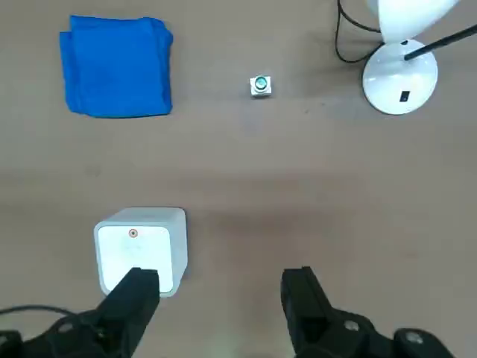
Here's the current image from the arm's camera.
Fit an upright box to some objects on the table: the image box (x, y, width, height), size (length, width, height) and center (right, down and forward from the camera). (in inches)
small silver cube: [250, 75, 22, 22], [1.5, 1.3, 2.8], [1.6, -6.7, 21.3] in
white plastic box: [94, 207, 94, 90], [5.9, 5.7, 4.8], [-7.2, 5.3, 22.9] in
blue folded cloth: [60, 16, 113, 102], [8.5, 7.1, 1.3], [-9.4, -8.4, 22.2] in

